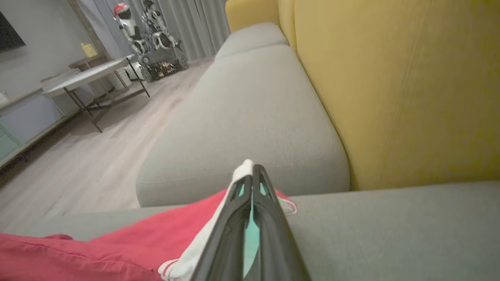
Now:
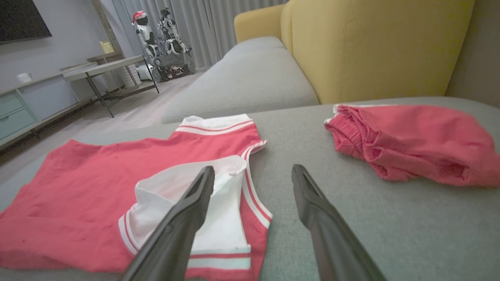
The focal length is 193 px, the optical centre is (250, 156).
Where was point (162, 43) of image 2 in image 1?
[149, 38]
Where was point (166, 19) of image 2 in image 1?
[150, 11]
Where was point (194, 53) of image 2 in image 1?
[185, 45]
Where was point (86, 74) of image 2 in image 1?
[64, 89]
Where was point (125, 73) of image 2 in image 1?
[113, 75]
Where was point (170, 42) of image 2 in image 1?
[157, 36]
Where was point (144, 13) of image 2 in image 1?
[126, 5]
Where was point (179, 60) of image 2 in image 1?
[169, 55]
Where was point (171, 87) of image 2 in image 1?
[162, 89]
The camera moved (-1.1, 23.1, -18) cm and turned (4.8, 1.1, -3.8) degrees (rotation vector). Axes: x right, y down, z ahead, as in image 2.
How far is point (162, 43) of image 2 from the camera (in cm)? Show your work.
Match in image 1: (149, 38)
Lens distortion: small
Without the rotation = (149, 38) rotated by (-4.8, -1.1, 3.8) degrees = (156, 52)
Disparity in y = 52 - 43 = 9 px, too small to triangulate
Estimated depth: about 311.0 cm
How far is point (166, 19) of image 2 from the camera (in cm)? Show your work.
Match in image 1: (150, 11)
Lens distortion: small
Without the rotation = (150, 11) rotated by (-4.8, -1.1, 3.8) degrees = (160, 28)
Disparity in y = 28 - 19 = 9 px, too small to triangulate
Estimated depth: about 291.4 cm
